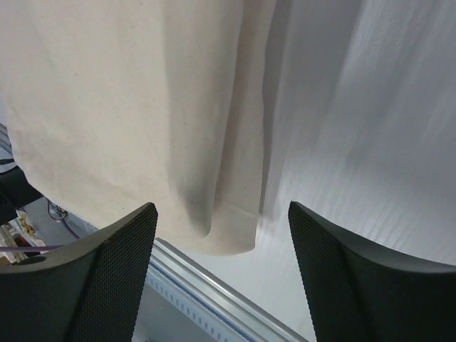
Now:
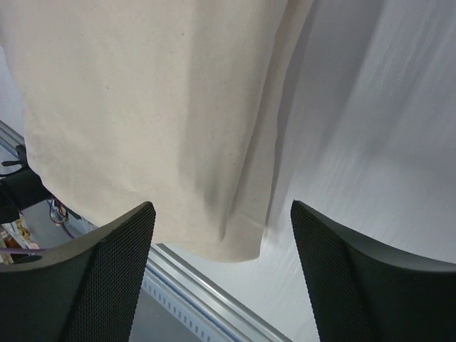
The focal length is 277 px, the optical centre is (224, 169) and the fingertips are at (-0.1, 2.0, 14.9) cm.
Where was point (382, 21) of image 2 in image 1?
out of view
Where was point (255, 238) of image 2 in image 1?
[249, 229]
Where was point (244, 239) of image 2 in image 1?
[236, 230]
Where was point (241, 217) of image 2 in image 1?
[230, 208]
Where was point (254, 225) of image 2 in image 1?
[246, 215]
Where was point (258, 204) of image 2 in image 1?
[249, 193]
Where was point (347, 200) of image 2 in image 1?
[343, 188]
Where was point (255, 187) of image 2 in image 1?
[245, 174]
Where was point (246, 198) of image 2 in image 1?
[233, 187]
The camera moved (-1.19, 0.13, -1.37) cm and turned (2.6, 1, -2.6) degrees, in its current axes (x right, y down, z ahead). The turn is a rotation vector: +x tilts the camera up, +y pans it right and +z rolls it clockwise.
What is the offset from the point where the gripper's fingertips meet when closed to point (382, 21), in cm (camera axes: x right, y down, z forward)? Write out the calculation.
Same point in image 1: out of view, so can't triangulate
Estimated depth ≈ 13.1 cm
Right of the camera ≈ 7.6 cm
Down from the camera ≈ -7.1 cm
From the fingertips = (right, down, depth) − fingertips = (7.6, -7.1, 13.1) − (-0.1, 2.0, 14.9) = (7.7, -9.1, -1.8) cm
Between the fingers? no
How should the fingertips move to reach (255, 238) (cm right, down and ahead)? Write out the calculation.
Same point in image 1: (249, 229)
Lens distortion: small
Without the rotation = (249, 229) rotated by (-2.6, -1, 2.6) degrees = (241, 243)
Parallax in x = 241 − 255 = -14 px
Pixels from centre = 241 − 224 = 17 px
Depth = (focal length × move right − pixels from centre × move ahead) ÷ parallax = (277 × (-1.19) − 17 × (-1.37)) ÷ (-14) = (-329.63 − (-23.29)) ÷ (-14) = -306.34 ÷ (-14) = 21.9 cm
Right of the camera = (x − centre x) × depth ÷ focal length = (255 − 224) × 21.9 ÷ 277 = 2.5 cm
Down from the camera = (y − centre y) × depth ÷ focal length = (238 − 169) × 21.9 ÷ 277 = 5.5 cm
From the fingertips = (right, down, depth) − fingertips = (2.5, 5.5, 21.9) − (-0.1, 2.0, 14.9) = (2.6, 3.5, 7.0) cm
Between the fingers? no
